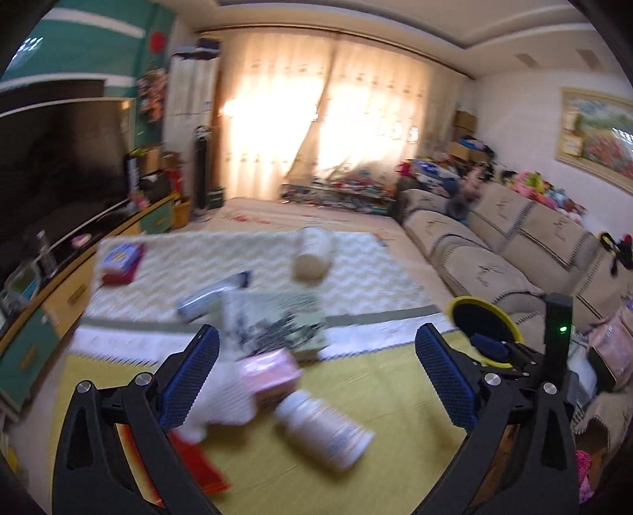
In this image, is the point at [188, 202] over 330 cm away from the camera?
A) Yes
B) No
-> B)
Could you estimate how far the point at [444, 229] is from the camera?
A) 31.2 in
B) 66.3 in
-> B)
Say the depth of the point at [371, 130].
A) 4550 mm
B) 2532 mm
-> B)
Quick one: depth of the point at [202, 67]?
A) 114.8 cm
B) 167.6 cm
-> B)
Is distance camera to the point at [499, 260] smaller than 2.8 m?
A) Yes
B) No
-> A)
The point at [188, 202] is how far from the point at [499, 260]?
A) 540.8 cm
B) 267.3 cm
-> B)
